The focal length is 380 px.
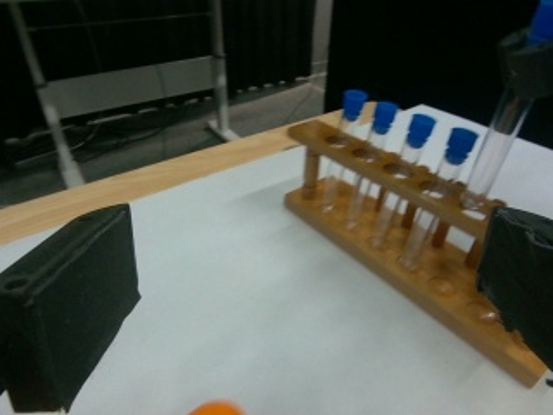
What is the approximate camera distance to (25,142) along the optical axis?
1862 mm

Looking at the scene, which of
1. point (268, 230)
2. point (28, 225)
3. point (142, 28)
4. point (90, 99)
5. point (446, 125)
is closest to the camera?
point (268, 230)

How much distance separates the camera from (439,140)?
50.4 cm

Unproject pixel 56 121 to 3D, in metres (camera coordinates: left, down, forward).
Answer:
(0.877, -0.341, 1.474)

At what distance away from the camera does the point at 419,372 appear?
23.6cm

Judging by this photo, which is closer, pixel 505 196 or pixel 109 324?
pixel 109 324

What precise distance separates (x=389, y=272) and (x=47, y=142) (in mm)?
2048

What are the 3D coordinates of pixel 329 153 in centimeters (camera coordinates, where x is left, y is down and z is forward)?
(-4.2, -4.4, 30.3)

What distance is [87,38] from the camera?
1638 mm

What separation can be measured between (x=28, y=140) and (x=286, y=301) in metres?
2.08

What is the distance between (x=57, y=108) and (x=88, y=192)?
131.8 cm

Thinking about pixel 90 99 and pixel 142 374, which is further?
pixel 90 99

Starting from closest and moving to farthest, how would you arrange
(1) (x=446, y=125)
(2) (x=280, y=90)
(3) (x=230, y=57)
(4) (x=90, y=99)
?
1. (1) (x=446, y=125)
2. (4) (x=90, y=99)
3. (3) (x=230, y=57)
4. (2) (x=280, y=90)

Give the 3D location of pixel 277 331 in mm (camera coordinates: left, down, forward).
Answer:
(0, 85, 259)

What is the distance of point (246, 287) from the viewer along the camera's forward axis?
0.29 metres

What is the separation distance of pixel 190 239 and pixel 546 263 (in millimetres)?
295

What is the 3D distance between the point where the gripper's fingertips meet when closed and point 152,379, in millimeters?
173

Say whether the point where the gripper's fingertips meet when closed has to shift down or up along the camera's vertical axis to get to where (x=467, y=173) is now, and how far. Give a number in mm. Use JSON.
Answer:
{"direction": "up", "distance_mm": 46}

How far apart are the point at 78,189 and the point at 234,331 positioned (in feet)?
0.95

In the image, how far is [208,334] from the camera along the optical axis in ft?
0.84

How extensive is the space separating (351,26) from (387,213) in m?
1.22

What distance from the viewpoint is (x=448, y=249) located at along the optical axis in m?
0.31

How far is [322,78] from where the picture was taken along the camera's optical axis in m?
2.85

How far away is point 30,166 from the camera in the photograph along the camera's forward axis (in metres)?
1.68

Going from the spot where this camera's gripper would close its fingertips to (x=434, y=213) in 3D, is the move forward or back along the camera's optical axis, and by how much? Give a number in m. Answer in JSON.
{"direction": "forward", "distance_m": 0.127}

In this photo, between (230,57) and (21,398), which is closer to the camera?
(21,398)

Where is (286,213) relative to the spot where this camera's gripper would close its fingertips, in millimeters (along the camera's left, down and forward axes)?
(-1, -2, 258)
